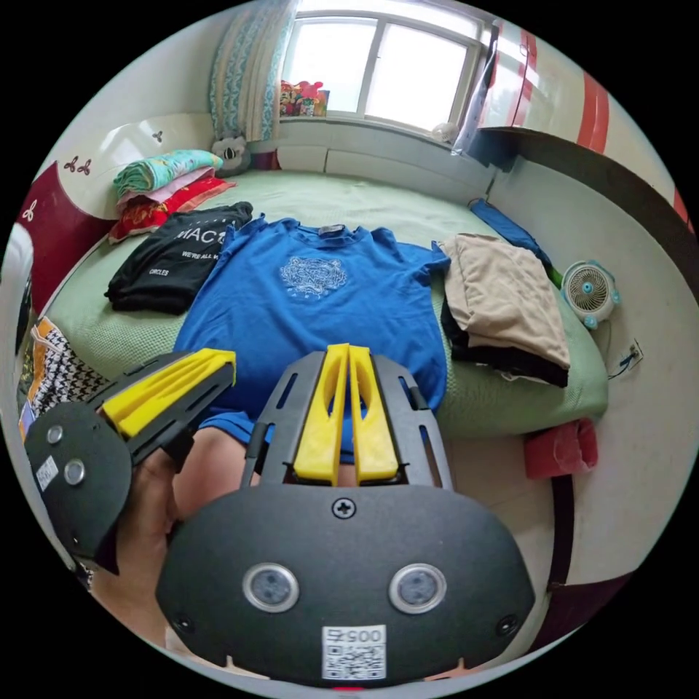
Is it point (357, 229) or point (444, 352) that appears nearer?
point (444, 352)

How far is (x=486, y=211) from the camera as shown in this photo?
109.4 centimetres

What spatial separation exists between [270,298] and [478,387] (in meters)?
0.408

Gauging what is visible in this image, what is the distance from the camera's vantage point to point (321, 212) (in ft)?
2.049

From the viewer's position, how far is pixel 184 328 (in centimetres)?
30.3

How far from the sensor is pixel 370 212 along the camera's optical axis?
68.4 centimetres

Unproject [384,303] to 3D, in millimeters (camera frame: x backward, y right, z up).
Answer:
(-382, 61, 99)

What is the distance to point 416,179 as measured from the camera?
4.123 ft

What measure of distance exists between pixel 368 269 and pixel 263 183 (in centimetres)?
113.0

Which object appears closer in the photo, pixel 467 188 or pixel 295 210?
pixel 295 210

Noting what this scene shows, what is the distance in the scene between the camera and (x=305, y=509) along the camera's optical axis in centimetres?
4.4

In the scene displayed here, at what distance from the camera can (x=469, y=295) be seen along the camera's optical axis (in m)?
0.336

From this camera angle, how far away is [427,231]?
0.664m

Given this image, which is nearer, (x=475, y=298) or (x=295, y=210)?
(x=475, y=298)

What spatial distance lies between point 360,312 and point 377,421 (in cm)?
30.3

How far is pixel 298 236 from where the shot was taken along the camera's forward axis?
48.2 cm

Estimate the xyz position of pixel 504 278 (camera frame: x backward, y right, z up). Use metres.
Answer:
(-0.341, 0.319, 0.160)

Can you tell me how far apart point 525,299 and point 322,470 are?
46.2 cm

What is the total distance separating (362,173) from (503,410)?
1827 mm

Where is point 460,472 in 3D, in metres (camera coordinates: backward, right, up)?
(-0.693, 0.449, -0.485)

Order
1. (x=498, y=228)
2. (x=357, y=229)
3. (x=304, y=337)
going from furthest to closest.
(x=498, y=228) > (x=357, y=229) > (x=304, y=337)

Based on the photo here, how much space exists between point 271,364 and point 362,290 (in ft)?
0.737

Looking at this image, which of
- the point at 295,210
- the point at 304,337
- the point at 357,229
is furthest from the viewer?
the point at 295,210
